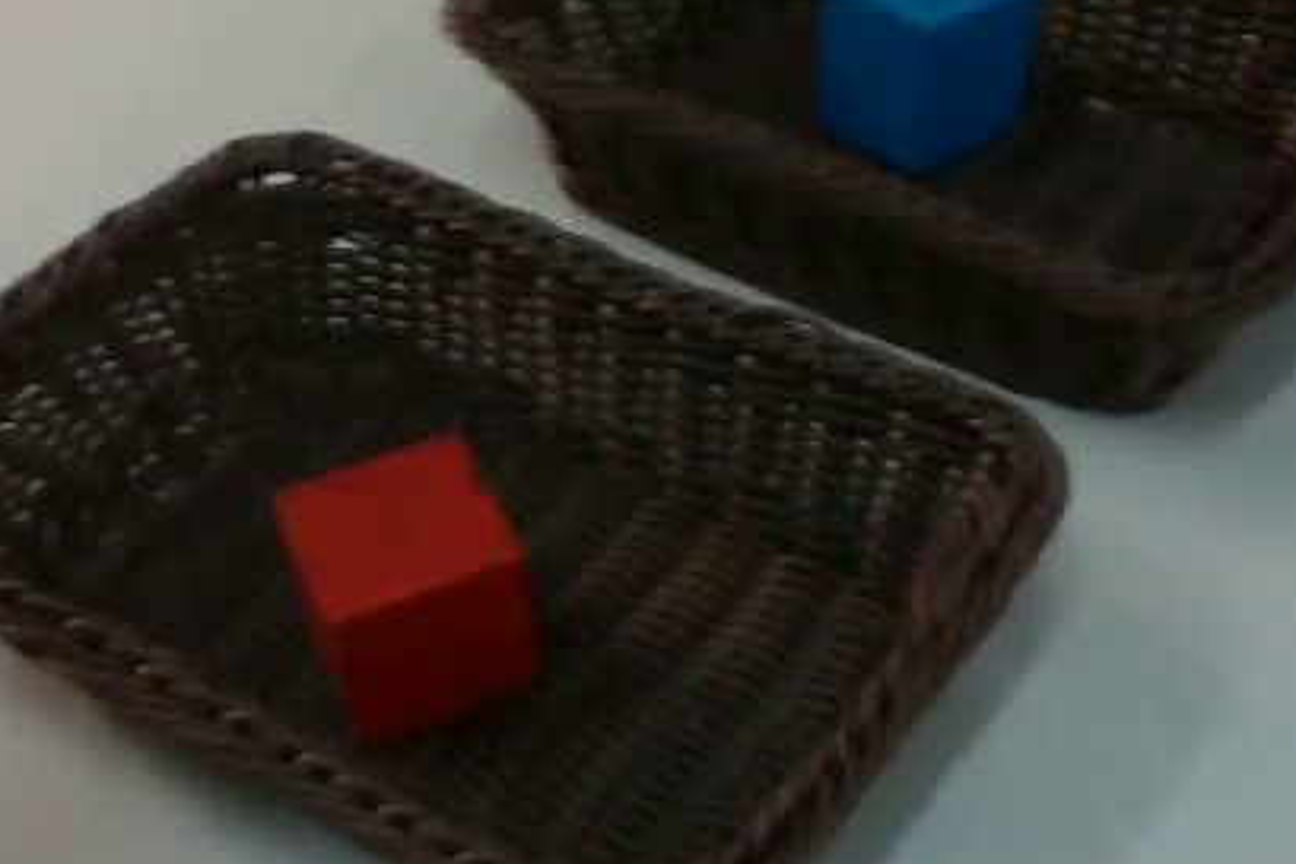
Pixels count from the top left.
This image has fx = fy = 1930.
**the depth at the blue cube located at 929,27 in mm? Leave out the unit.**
602

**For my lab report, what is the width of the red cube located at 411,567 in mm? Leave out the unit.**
53

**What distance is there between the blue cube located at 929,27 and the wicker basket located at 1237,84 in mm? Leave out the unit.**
117

